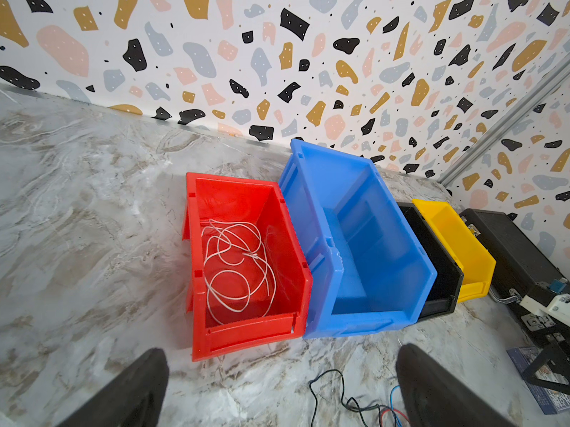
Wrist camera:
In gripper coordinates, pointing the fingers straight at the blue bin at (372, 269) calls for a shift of 139 mm right and 138 mm down.
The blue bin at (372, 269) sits 366 mm from the camera.
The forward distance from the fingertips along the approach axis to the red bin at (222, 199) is 229 mm.
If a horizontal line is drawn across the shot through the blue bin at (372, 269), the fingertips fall below it.
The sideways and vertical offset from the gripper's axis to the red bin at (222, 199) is 77 mm left and 29 mm down.
